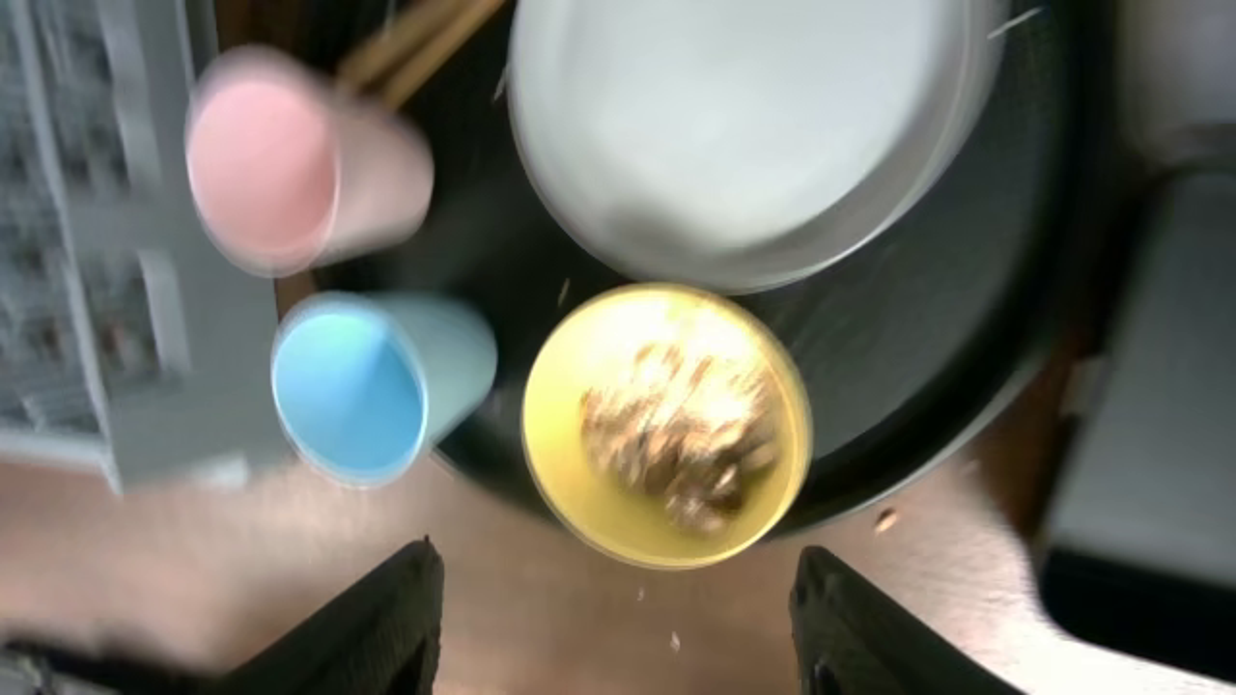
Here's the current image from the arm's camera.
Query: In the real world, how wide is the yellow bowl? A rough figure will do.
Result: 122 mm
